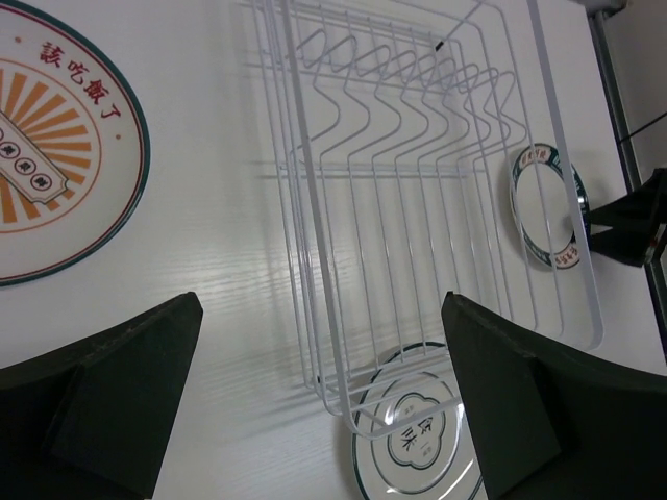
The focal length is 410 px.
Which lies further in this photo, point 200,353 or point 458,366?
point 200,353

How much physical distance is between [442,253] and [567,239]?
254 millimetres

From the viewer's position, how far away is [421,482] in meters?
0.405

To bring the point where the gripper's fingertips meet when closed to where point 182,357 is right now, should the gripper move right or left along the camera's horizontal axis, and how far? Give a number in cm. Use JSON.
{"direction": "left", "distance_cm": 4.3}

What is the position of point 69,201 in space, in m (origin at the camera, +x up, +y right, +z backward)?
(0.035, -0.194, -0.292)

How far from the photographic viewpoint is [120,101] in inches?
12.08

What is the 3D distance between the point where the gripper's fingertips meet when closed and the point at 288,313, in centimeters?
22.4

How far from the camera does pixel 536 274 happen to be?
21.65 inches

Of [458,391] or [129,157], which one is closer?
[129,157]

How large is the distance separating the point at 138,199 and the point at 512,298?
1.447ft

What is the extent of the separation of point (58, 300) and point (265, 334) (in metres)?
0.155

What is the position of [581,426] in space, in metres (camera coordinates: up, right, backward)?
(-0.028, 0.039, -0.065)

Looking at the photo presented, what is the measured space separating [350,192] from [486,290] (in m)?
0.214

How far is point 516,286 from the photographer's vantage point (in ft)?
1.722

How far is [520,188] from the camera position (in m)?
0.562

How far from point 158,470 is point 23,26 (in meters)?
0.327

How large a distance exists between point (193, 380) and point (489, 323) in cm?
27.4

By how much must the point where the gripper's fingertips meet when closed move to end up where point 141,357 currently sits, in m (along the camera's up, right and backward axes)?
(-0.009, -0.043, 0.046)

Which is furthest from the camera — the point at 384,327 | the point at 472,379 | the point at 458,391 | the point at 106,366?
the point at 458,391

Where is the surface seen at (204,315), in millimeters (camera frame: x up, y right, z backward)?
(-52, -108, -330)

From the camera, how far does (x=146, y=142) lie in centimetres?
30.7

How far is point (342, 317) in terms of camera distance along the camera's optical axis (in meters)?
0.391

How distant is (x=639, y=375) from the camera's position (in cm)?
7.1

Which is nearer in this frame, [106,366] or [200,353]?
[106,366]

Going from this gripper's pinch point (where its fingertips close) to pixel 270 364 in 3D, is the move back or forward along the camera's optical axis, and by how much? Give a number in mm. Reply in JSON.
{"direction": "forward", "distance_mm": 202}

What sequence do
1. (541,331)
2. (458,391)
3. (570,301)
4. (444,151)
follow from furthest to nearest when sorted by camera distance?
(570,301), (541,331), (444,151), (458,391)

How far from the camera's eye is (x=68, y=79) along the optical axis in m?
0.300
